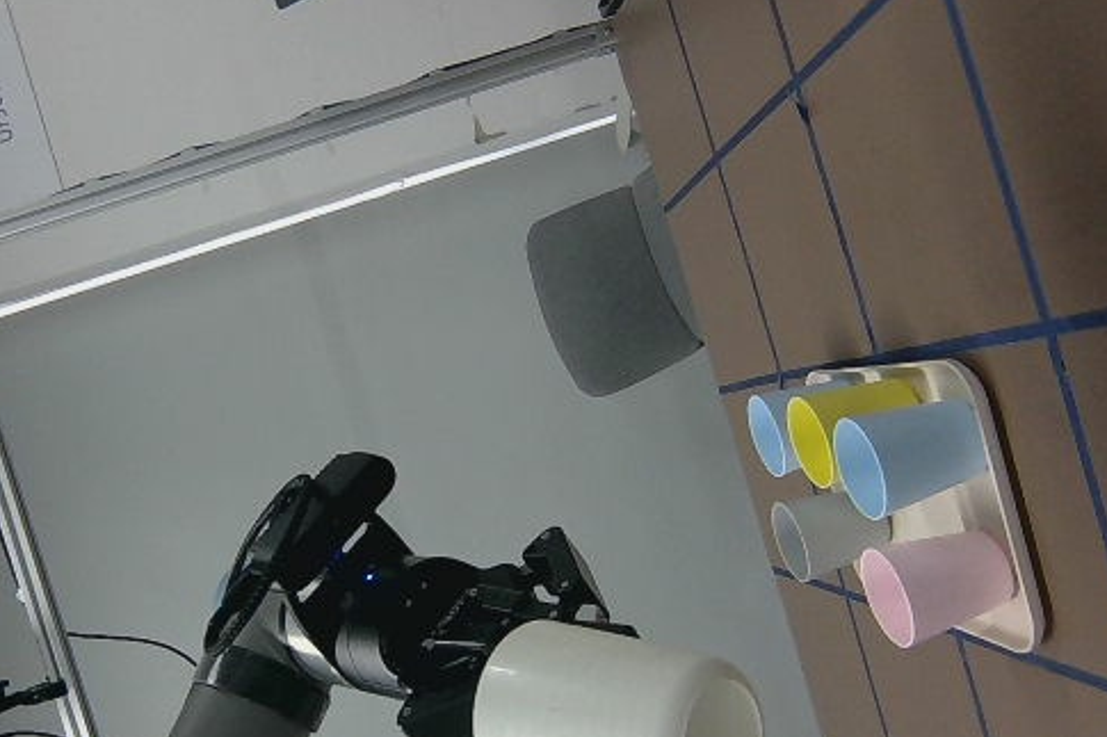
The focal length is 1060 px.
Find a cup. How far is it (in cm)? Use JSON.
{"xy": [934, 582], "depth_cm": 75.1}
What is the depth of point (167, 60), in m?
2.419
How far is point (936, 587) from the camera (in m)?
0.750
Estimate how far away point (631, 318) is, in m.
2.093
